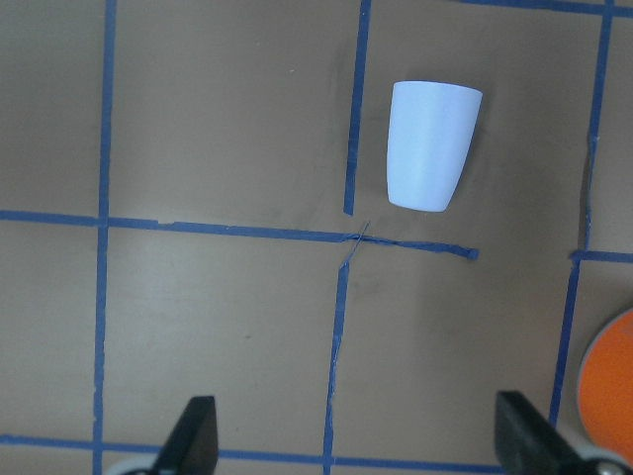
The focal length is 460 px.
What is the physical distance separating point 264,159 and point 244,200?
45mm

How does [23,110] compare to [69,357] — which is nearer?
[23,110]

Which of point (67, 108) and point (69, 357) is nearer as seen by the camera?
point (67, 108)

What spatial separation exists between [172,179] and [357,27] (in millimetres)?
233

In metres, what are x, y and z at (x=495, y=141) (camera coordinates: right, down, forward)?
(0.175, -0.097, 0.455)

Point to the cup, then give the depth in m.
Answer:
(434, 145), 0.397 m

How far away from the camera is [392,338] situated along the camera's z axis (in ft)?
1.56

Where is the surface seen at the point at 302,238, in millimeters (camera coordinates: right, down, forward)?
(-16, 0, 463)

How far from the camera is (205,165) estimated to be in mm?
454

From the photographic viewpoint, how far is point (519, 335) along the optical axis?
1.564ft

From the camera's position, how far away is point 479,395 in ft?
1.59

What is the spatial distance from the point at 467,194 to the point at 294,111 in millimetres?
191

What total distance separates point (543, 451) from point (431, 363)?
1.242 feet

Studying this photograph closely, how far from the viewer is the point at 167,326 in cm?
47.2

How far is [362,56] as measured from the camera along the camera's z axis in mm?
445

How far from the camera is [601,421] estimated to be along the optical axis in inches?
17.51

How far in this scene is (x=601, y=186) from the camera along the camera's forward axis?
46.0 centimetres
